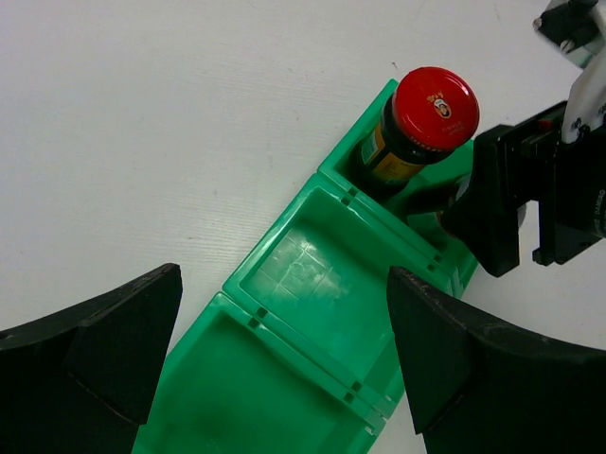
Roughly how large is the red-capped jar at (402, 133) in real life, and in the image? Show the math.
Physical size ~ 12.2 cm
Endpoints: (355, 171), (467, 84)
Size in pixels = sqrt((467 - 355)**2 + (171 - 84)**2) = 142 px
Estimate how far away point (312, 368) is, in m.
0.270
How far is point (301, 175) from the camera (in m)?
0.387
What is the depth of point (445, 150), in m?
0.266
